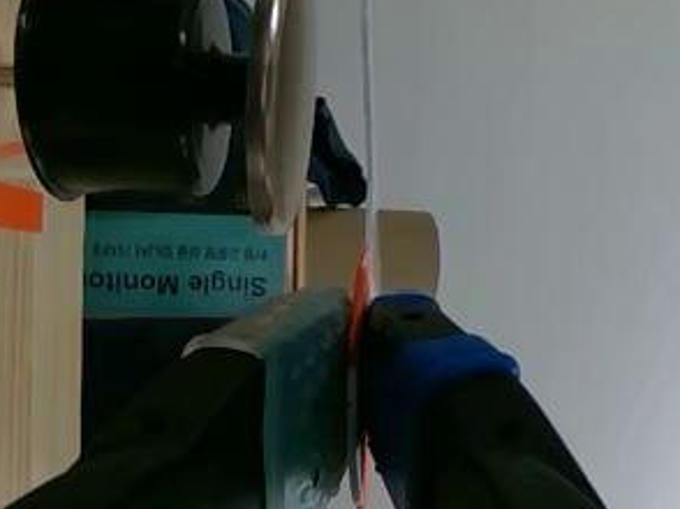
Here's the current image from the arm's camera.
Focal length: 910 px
1. Tell me the distance from the camera to point (274, 278). (Unit: centimetres) Round it.
60
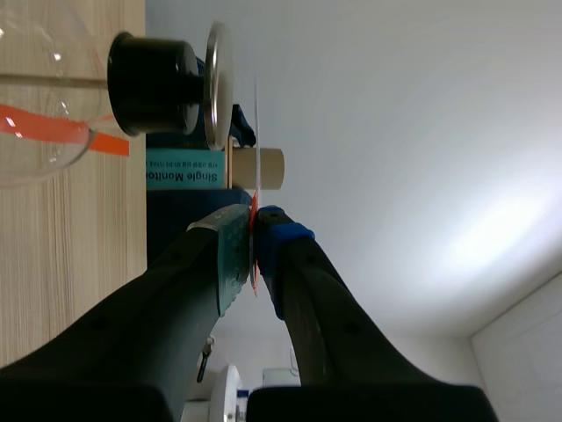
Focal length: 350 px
2. Tell me the distance from the camera to point (442, 147). (Unit: centimetres) Round it.
110
